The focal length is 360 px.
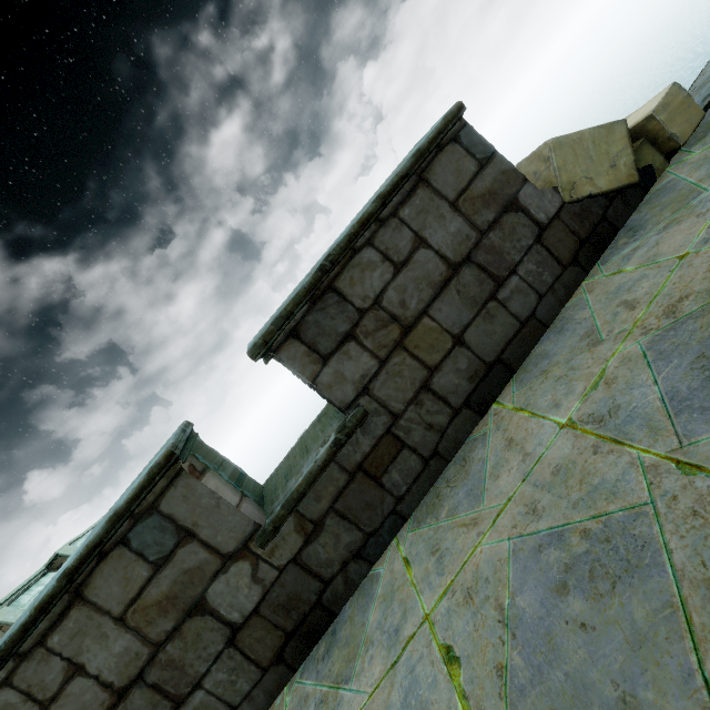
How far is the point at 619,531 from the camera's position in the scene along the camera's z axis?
132 cm

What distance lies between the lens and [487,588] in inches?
64.1

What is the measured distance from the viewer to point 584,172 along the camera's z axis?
2.76 metres

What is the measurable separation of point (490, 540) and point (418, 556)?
0.57m

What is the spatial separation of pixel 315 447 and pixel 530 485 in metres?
1.44

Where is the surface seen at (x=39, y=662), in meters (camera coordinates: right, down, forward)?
(-1.96, 1.91, 2.20)

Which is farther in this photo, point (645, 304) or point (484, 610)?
point (645, 304)

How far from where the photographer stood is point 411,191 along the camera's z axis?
259 cm

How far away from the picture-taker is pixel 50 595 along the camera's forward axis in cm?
218

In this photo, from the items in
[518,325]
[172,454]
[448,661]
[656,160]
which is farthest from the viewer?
[656,160]

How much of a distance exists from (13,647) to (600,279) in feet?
14.9

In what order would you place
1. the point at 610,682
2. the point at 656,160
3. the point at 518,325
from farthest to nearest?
1. the point at 656,160
2. the point at 518,325
3. the point at 610,682

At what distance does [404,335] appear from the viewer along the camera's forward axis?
258cm

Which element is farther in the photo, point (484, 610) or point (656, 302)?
point (656, 302)

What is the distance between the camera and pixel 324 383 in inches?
98.0

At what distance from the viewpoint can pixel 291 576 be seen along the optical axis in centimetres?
243

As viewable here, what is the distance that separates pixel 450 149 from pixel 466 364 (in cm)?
160

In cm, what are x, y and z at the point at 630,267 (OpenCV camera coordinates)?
(185, -58, 238)

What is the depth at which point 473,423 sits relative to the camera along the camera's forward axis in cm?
264

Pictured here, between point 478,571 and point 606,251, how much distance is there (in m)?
2.56

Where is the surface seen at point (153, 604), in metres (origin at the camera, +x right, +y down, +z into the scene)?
(-1.31, 1.62, 2.30)

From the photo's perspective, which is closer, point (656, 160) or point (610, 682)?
point (610, 682)

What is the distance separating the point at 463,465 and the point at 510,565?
86cm
